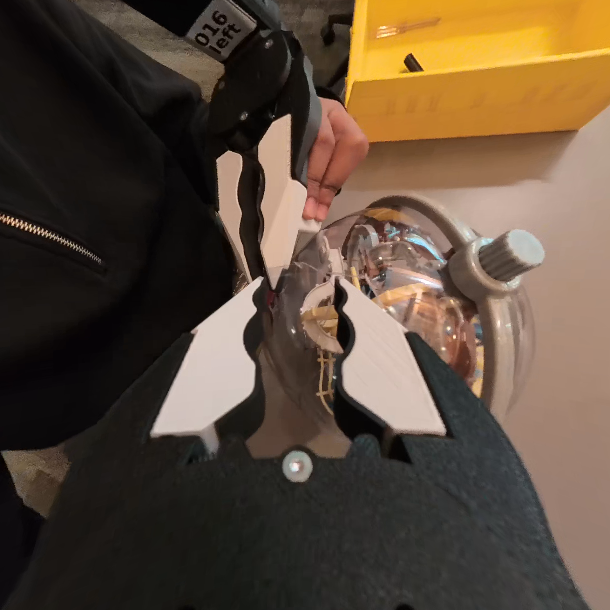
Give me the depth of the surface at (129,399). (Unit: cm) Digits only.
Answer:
7.0
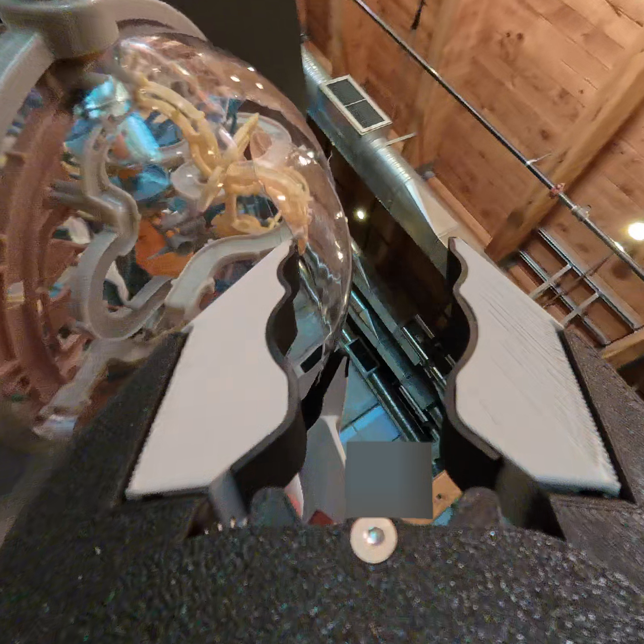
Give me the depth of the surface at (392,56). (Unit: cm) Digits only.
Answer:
357.3
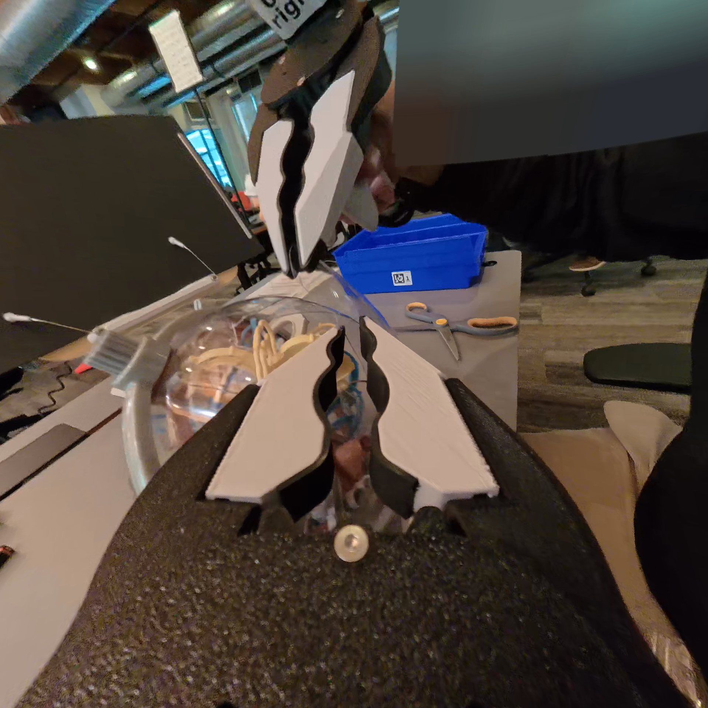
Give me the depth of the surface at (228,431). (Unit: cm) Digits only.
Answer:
7.8
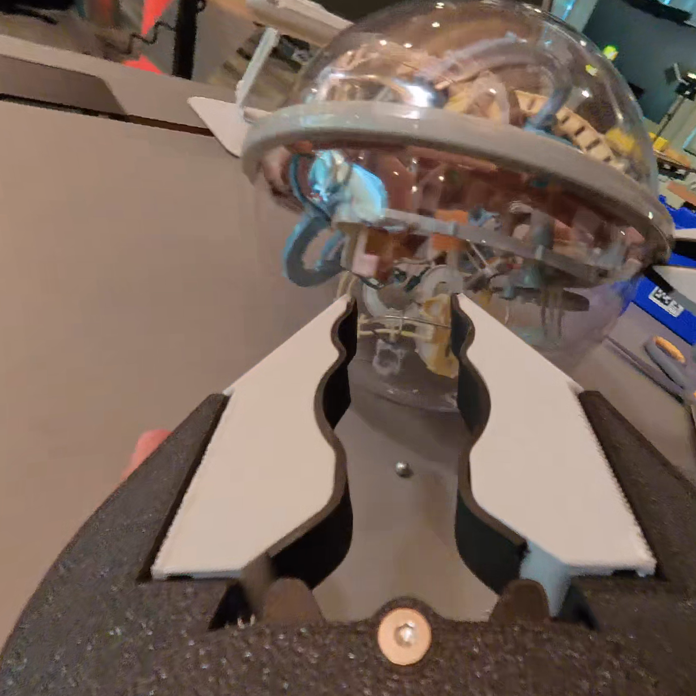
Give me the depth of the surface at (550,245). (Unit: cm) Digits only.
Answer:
14.2
